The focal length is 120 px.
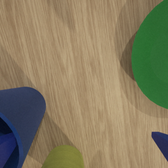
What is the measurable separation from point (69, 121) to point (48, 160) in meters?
0.056

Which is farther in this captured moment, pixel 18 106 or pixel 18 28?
pixel 18 28

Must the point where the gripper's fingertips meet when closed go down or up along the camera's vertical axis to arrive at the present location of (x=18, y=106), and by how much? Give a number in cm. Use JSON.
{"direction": "up", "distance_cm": 2.1}

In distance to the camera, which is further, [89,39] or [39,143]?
[39,143]

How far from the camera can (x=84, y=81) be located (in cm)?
17.6

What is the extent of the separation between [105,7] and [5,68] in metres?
0.158

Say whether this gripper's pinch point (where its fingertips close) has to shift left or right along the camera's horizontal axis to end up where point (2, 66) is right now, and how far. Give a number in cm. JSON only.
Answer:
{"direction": "left", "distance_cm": 11.4}

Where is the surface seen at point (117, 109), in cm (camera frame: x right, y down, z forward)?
(4.9, 3.7, 18.4)

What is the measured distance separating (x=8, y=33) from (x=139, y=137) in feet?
0.783

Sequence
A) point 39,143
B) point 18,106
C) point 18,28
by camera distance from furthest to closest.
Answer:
point 39,143, point 18,28, point 18,106

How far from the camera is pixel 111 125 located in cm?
18.8

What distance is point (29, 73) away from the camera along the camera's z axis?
6.87 inches

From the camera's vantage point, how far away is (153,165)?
201mm

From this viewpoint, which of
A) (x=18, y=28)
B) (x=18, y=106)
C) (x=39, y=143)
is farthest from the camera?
(x=39, y=143)

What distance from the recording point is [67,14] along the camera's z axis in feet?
0.529

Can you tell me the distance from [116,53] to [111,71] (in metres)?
0.025

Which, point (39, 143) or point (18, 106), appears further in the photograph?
point (39, 143)

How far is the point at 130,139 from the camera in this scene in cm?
19.2

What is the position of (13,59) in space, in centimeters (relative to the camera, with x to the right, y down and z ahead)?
(-9.7, -3.3, 17.1)

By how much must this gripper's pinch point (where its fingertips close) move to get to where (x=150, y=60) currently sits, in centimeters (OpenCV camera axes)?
(8.8, -7.2, 6.7)

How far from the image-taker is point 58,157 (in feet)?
0.535

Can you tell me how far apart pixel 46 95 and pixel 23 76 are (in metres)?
0.041

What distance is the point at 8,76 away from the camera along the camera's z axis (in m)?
0.175

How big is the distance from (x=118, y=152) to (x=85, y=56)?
0.512 ft

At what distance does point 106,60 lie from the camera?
17.1cm

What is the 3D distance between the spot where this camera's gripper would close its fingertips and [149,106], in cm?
12.5

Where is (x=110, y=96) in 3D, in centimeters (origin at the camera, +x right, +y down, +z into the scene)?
(3.9, 1.8, 18.0)
